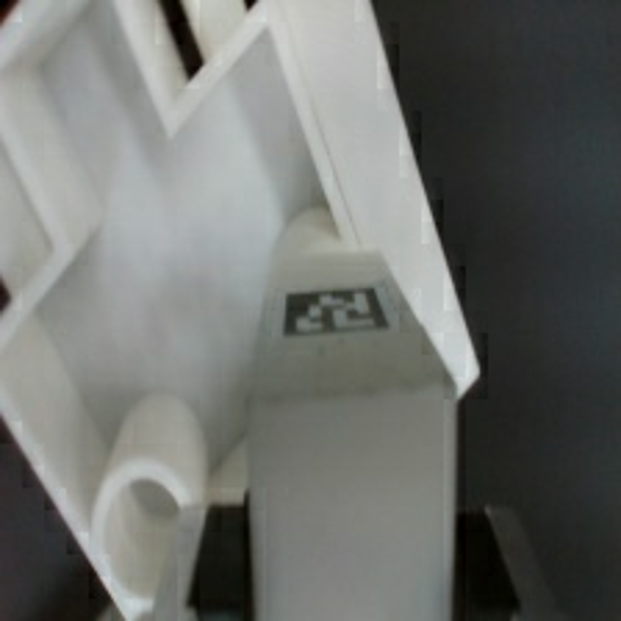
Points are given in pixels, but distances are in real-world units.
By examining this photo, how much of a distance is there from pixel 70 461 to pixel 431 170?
0.135 meters

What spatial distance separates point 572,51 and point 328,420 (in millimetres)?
141

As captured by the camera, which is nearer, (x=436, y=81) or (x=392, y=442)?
(x=392, y=442)

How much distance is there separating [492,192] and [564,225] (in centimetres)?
3.1

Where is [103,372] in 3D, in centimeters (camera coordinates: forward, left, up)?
(15.8, 7.6, -1.4)

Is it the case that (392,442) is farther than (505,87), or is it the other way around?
(505,87)

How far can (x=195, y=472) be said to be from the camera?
0.495 feet

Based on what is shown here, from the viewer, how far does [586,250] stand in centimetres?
17.2

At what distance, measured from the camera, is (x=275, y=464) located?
6.6 cm

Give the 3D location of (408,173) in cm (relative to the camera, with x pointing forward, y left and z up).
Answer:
(12.7, -2.7, 2.2)

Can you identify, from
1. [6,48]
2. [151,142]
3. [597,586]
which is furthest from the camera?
[597,586]

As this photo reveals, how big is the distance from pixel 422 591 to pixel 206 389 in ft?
0.364

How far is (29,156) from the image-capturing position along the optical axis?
0.389 feet

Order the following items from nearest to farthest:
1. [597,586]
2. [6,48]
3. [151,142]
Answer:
1. [6,48]
2. [151,142]
3. [597,586]

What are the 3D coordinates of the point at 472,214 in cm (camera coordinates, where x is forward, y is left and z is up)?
(16.3, -5.9, 1.9)

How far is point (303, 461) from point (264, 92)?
9.7cm

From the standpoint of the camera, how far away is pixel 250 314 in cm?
15.9

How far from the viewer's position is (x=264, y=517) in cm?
6.7

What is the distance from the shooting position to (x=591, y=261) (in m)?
0.173

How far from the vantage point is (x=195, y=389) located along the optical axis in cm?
16.3

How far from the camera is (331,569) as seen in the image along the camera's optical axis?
0.221ft

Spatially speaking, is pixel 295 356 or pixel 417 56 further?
pixel 417 56

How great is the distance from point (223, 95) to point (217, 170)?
0.046 feet
